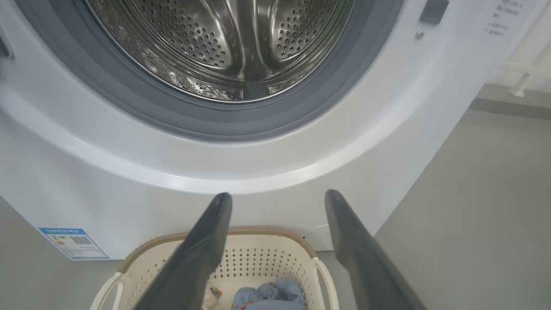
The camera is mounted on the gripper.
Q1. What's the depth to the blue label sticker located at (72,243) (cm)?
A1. The depth is 38.1 cm.

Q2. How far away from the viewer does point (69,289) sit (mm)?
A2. About 403 mm.

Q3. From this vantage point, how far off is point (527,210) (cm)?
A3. About 66.8 cm.

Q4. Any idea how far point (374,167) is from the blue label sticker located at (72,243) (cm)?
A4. I get 48.4 cm.

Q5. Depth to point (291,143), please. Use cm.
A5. Point (291,143) sits about 30.8 cm away.

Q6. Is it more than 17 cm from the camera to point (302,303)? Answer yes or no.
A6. yes

